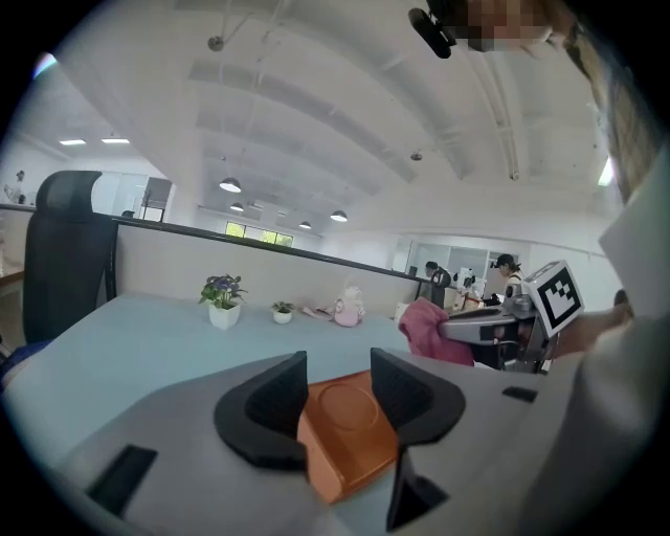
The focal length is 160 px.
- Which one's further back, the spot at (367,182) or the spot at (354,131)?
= spot at (367,182)
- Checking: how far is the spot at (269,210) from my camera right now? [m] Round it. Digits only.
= 5.4
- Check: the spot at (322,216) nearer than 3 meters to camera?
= No.
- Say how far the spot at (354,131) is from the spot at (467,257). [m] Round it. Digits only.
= 4.4
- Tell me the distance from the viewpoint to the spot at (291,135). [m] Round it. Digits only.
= 2.9
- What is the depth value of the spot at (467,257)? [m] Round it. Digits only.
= 3.8
